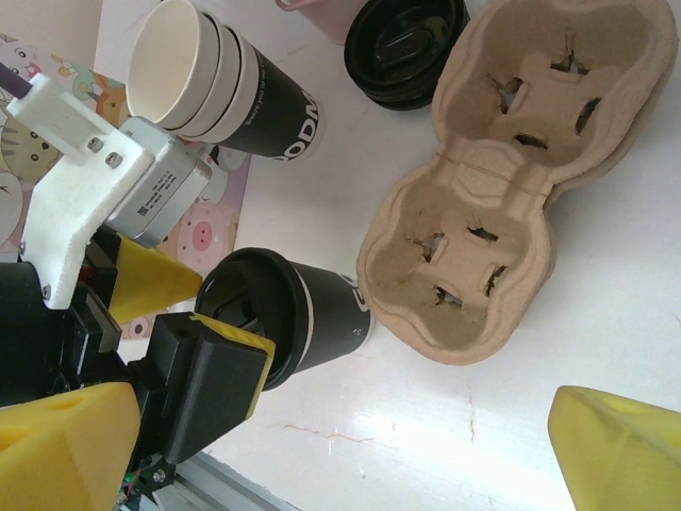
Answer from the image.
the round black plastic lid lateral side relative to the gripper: Left
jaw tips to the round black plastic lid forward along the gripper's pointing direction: 137 millimetres
